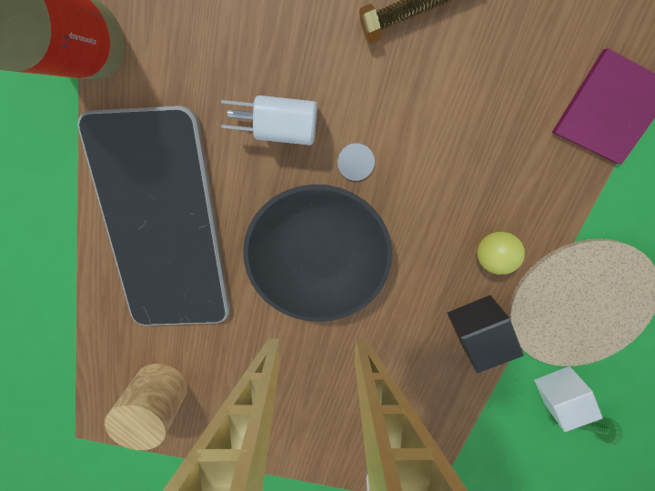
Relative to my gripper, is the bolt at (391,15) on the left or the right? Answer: Right
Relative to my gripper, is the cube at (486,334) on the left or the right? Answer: Right
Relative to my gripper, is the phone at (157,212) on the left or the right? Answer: Left
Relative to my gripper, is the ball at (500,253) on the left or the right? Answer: Right
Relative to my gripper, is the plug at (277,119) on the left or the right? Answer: Left
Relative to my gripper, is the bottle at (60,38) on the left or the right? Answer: Left
